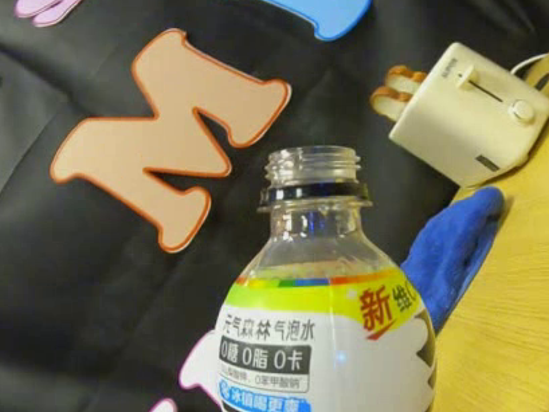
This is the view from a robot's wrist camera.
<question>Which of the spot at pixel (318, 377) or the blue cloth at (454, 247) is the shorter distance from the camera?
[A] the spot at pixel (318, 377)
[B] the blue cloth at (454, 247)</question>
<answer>[A]</answer>
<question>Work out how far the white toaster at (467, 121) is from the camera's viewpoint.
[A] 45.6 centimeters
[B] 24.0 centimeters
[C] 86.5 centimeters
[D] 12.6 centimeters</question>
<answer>[A]</answer>
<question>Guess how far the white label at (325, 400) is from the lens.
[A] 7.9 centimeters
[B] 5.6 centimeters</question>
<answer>[A]</answer>
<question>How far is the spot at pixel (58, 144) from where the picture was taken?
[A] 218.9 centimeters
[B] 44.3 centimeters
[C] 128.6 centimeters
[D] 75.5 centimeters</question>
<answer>[D]</answer>
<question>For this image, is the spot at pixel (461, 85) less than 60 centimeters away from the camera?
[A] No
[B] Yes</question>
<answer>[B]</answer>
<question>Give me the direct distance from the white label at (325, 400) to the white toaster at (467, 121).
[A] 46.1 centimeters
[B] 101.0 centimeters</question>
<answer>[A]</answer>
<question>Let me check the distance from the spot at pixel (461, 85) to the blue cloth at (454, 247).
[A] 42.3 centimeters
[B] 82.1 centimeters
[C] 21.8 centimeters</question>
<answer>[C]</answer>
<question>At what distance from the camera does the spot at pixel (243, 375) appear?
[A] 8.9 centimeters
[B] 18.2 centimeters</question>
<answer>[A]</answer>
